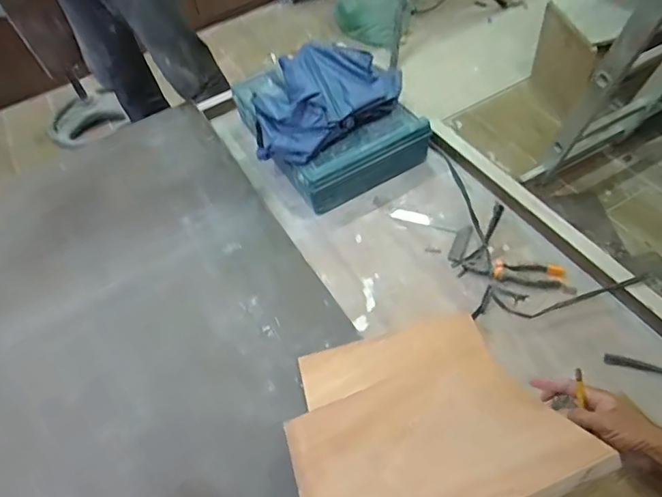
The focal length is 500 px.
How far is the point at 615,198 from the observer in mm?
1536

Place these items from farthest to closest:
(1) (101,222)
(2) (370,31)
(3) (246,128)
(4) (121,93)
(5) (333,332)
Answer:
(2) (370,31), (4) (121,93), (3) (246,128), (1) (101,222), (5) (333,332)

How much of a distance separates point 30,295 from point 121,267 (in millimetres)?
193

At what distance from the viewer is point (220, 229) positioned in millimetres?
1175

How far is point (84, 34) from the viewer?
1417 millimetres

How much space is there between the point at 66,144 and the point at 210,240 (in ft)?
4.473

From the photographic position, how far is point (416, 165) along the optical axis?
4.145 ft

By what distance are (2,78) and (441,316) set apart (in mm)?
2319

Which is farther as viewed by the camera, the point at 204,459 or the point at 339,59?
the point at 339,59

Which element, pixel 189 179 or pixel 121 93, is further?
pixel 121 93

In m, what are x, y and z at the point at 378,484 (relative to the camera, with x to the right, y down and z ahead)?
(0.058, 0.293, 0.617)

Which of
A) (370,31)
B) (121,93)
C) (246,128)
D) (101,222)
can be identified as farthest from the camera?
(370,31)

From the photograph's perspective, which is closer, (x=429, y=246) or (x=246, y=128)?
(x=429, y=246)

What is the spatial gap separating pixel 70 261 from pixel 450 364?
33.46 inches

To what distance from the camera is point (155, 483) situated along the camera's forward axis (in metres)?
0.864

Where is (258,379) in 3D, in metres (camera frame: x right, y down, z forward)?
(-0.139, 0.252, 0.952)

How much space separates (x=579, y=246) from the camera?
3.261 feet

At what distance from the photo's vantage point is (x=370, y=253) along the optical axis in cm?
111.2

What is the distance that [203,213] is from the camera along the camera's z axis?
120.6 cm

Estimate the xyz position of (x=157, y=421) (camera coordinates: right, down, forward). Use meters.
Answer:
(-0.321, 0.320, 0.920)

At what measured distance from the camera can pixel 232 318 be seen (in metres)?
1.044

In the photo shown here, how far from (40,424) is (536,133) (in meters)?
1.742

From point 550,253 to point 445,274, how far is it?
0.725 ft
